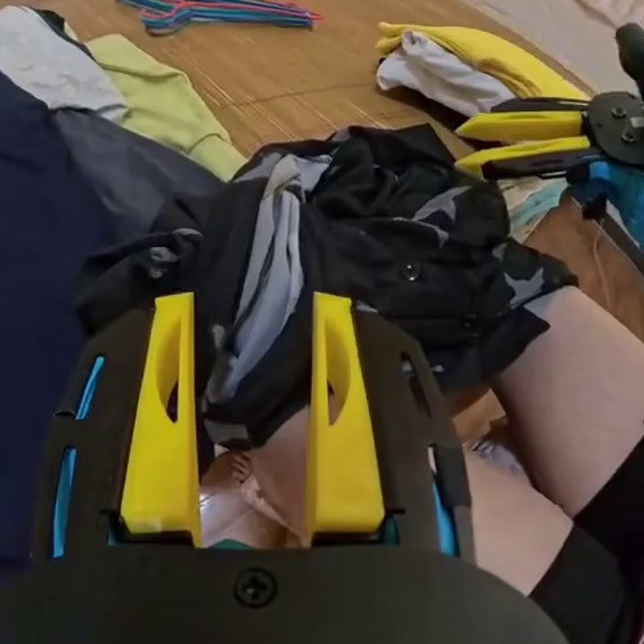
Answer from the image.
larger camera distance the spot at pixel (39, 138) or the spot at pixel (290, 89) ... spot at pixel (290, 89)
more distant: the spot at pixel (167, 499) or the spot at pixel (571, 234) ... spot at pixel (571, 234)
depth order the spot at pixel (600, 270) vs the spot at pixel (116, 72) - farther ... spot at pixel (600, 270)
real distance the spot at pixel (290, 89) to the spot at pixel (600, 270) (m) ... 1.52
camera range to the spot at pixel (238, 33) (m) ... 0.56
